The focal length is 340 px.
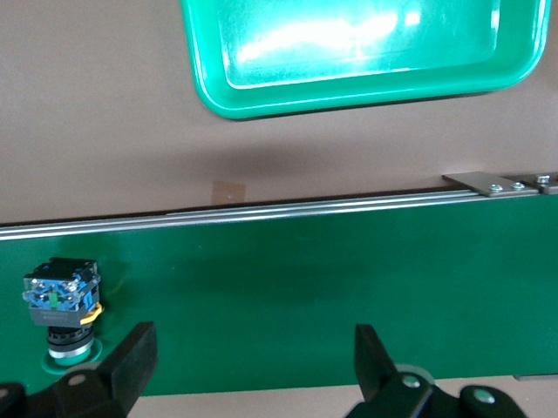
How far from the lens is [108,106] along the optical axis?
0.922 ft

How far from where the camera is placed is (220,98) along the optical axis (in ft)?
0.843

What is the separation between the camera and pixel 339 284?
0.245 meters

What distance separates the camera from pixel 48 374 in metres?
0.274

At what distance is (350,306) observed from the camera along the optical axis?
25.0cm

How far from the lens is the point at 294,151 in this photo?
289 mm

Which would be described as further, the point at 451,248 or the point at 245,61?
the point at 245,61

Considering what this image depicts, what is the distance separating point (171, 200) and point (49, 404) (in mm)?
219

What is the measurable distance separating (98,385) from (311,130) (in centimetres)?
23.1

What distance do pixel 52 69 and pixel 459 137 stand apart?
34.0 centimetres

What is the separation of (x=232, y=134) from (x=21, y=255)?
0.182 metres

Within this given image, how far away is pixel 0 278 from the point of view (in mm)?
248

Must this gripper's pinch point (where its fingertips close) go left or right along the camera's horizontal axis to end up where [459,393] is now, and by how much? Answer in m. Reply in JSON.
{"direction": "right", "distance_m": 0.065}

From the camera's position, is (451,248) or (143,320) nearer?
(451,248)

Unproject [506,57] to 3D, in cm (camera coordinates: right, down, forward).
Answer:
(16.9, -11.5, 25.1)

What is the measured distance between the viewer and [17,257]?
0.243m

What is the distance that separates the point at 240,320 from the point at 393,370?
16.0cm

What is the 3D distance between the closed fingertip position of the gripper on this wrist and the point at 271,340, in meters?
0.105

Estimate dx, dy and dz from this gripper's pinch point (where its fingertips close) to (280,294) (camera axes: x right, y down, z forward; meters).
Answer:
(0.010, 0.002, 0.084)

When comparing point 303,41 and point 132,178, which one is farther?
point 132,178

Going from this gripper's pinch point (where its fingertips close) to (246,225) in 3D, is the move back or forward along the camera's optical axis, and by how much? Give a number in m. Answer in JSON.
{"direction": "forward", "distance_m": 0.069}

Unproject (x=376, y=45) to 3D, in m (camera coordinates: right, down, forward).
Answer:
(0.074, -0.128, 0.261)

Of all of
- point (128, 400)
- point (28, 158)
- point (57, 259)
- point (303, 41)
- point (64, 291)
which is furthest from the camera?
point (28, 158)

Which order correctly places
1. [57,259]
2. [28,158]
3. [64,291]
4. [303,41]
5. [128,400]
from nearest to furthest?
[128,400] → [64,291] → [57,259] → [303,41] → [28,158]

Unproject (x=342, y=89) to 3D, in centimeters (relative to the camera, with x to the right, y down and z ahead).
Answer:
(4.6, -9.2, 25.6)

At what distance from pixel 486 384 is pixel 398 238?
0.253 m

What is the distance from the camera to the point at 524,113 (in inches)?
10.77
